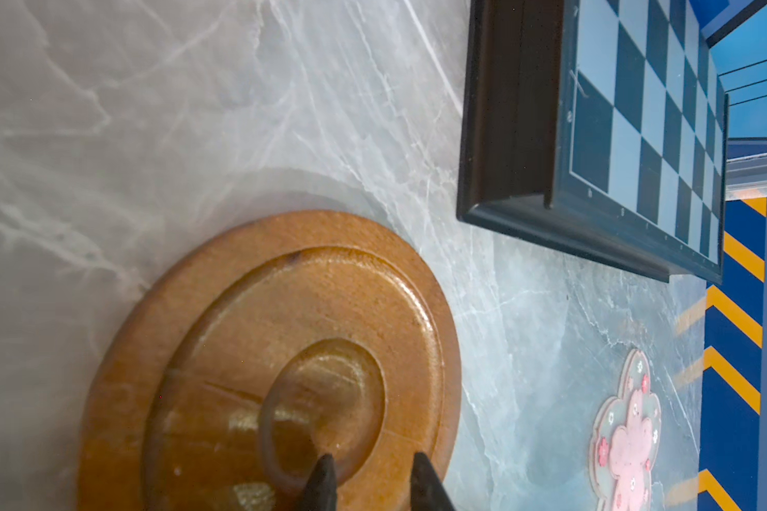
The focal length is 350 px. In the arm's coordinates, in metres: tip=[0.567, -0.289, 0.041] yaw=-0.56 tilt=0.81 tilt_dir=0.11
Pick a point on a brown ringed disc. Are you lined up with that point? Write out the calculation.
Brown ringed disc: at (266, 347)
Going straight down, the gripper lands at: (353, 457)
Offset right in the picture ~ -0.027 m
Offset up in the picture ~ 0.034 m
Picture right, in the arm's axes = (cos(yaw), sin(yaw)) = (cos(-0.56), sin(-0.56)) = (0.847, -0.531)
Picture up, in the arm's axes = (-sin(yaw), cos(yaw)) = (0.531, 0.847)
Move = offset right * picture right + offset up * picture up = -0.027 * (0.847, -0.531) + 0.034 * (0.531, 0.847) = (-0.005, 0.043) m
New position = tip + move = (0.567, -0.289) + (-0.005, 0.043) = (0.562, -0.246) m
Distance to move = sqrt((-0.005)**2 + 0.043**2) = 0.043 m
Lined up (within 0.02 m)? 0.043 >= 0.02, so no
